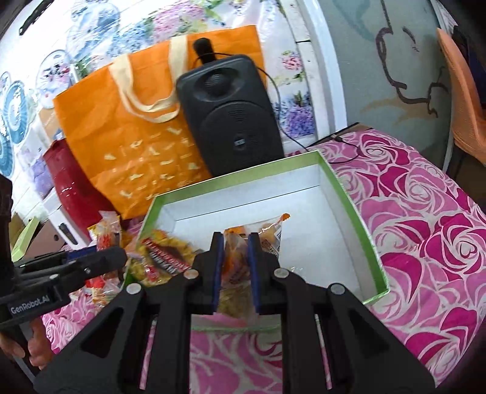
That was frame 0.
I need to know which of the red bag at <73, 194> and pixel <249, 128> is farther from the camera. The red bag at <73, 194>
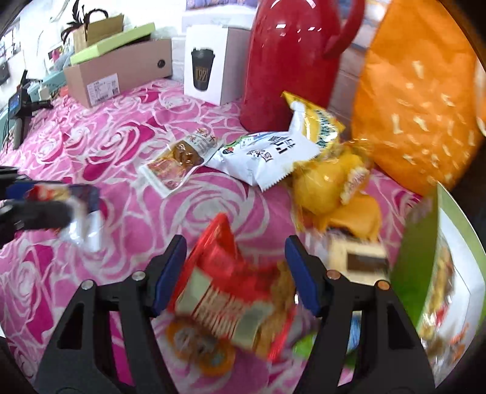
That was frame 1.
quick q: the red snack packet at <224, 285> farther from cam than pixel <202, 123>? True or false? False
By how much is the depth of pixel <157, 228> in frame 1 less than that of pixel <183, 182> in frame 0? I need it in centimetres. 21.8 cm
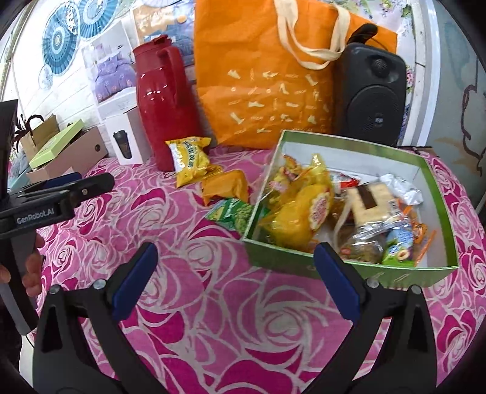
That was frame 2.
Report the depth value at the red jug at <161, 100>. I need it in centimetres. 31.6 cm
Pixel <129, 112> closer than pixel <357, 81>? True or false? False
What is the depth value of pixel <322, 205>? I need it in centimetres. 16.6 cm
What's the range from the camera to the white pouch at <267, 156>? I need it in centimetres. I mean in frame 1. 14.2 cm
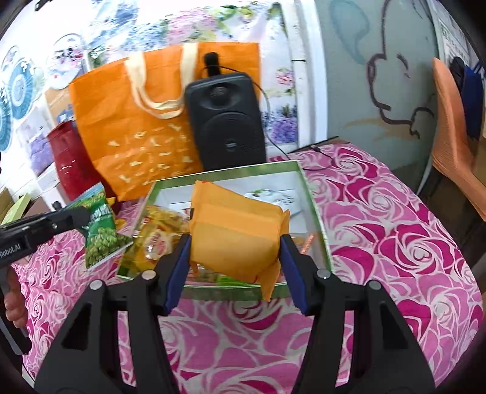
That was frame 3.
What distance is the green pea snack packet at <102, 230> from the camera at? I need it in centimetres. 14.2 cm
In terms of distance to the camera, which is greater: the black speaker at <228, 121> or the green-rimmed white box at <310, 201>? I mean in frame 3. The black speaker
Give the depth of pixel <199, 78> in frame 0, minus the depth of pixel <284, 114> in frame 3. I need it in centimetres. -23.1 cm
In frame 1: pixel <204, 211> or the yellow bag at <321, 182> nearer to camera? The yellow bag at <321, 182>
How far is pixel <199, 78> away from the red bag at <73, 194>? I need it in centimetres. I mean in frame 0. 37.4 cm
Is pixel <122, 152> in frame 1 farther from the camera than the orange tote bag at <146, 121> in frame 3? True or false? False
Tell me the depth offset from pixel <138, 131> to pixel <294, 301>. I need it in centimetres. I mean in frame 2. -23.8 cm
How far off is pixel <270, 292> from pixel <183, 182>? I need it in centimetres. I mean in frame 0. 32.9 cm
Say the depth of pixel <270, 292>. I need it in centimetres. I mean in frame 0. 7.1 cm
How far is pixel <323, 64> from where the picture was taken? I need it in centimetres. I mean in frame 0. 29.8 cm
